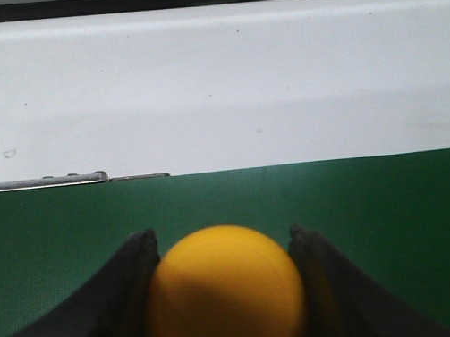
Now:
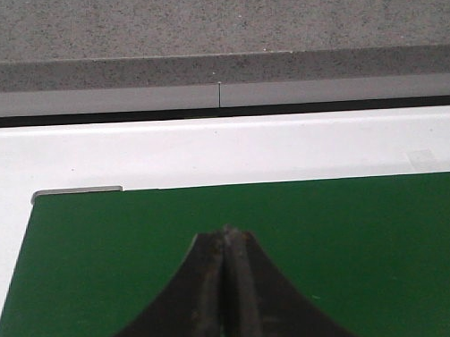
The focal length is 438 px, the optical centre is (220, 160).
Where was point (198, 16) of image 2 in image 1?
out of view
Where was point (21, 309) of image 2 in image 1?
out of view
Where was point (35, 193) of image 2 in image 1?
out of view
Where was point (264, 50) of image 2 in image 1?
out of view
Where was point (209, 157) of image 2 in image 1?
[231, 77]
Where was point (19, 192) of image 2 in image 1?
out of view
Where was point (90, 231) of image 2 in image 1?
[63, 259]
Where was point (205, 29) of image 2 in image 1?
out of view
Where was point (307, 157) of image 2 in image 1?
[379, 72]
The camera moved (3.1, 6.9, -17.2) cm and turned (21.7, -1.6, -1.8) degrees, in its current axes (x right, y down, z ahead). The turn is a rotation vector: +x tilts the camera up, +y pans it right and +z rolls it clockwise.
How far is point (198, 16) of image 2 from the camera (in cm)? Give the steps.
Match in image 1: out of view, so can't triangulate
Depth: about 54.0 cm
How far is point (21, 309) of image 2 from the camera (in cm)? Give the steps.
Match in image 1: out of view, so can't triangulate
Depth: about 31.9 cm
